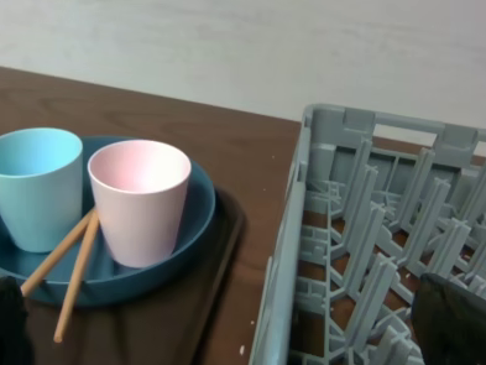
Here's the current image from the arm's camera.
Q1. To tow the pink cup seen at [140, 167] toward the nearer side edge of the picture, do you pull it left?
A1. yes

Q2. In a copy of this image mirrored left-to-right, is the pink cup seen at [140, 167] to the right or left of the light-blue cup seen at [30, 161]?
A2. left

